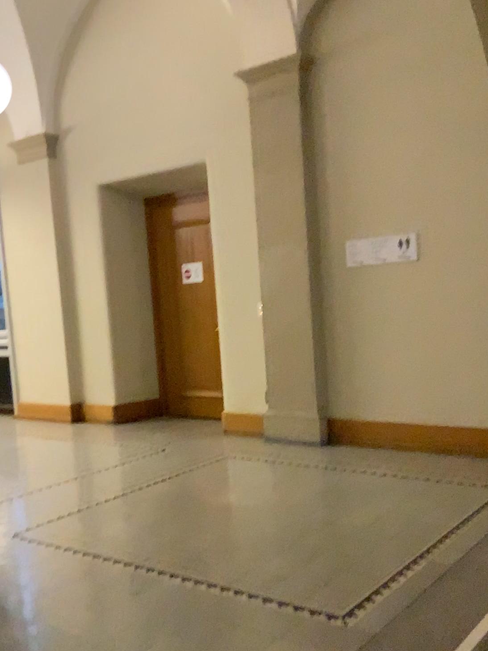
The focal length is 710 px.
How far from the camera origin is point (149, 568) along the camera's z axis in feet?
11.5

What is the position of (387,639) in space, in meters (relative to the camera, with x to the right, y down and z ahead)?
(0.54, 1.19, 2.66)

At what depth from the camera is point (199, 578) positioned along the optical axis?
336 centimetres

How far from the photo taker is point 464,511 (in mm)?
4077

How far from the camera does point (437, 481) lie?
487 cm

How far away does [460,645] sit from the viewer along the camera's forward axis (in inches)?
101

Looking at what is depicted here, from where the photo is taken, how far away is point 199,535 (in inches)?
156

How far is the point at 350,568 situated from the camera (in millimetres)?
3414

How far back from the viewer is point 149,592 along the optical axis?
324 cm

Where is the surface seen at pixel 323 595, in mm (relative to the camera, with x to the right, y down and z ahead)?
(354, 1198, 3119)

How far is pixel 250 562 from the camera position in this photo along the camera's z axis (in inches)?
140
